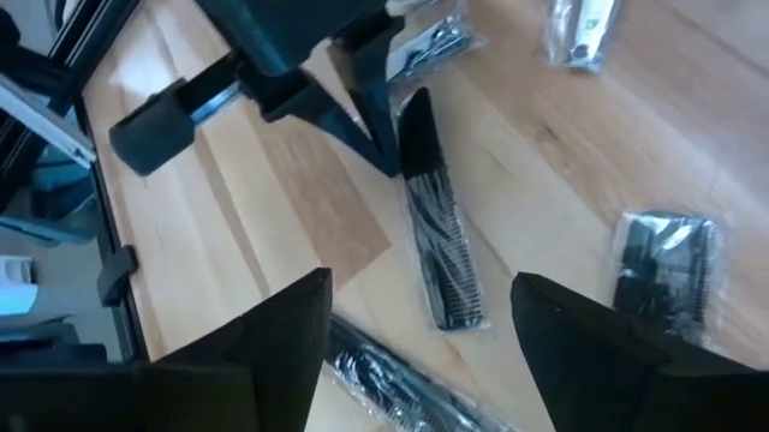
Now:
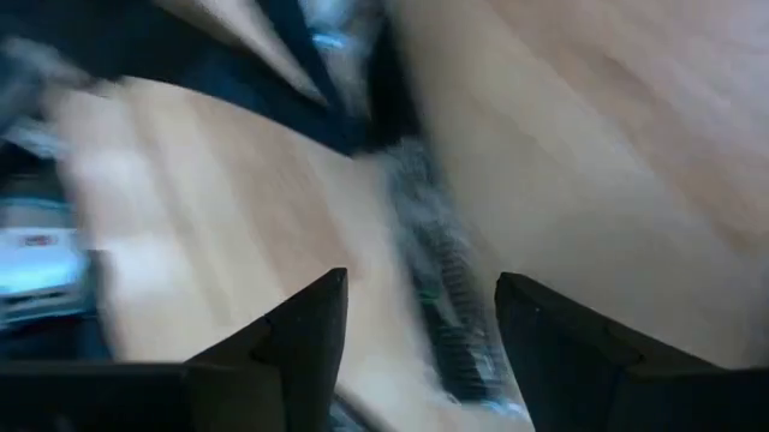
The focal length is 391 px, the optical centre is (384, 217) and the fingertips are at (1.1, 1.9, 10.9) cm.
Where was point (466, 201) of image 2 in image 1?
[467, 206]
